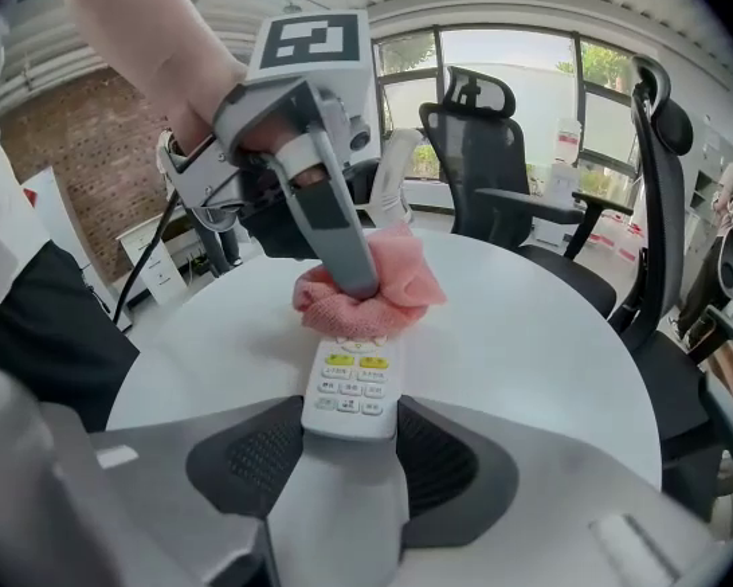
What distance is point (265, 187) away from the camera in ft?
0.411

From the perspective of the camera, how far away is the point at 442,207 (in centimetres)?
298.4

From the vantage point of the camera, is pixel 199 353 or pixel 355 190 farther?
pixel 355 190

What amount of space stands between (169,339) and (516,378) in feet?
1.072

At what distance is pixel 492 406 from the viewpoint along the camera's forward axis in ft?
0.347

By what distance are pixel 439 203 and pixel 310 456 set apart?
344.2 centimetres

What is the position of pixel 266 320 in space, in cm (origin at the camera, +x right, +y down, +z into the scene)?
(-9.7, 2.6, 18.3)

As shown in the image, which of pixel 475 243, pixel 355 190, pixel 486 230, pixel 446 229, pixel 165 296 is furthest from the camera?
pixel 446 229

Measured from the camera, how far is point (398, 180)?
40.19 inches

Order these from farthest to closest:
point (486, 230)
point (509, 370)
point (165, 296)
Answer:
point (165, 296)
point (486, 230)
point (509, 370)

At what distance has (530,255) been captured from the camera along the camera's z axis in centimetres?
70.2

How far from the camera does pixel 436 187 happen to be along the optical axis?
112.16 inches

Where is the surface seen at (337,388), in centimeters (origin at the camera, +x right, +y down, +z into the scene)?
(-1.6, 5.4, 10.7)

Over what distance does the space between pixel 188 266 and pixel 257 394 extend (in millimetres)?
3003

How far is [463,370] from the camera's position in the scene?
0.420 feet

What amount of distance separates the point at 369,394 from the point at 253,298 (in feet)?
0.580

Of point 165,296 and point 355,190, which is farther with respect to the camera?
point 165,296

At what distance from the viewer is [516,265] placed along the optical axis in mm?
226

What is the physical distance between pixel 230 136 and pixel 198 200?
0.159ft

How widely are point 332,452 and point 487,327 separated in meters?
0.148

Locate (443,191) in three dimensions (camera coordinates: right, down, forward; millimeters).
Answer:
(1177, -1543, 2831)

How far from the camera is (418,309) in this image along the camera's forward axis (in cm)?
13.3

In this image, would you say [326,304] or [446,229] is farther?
[446,229]
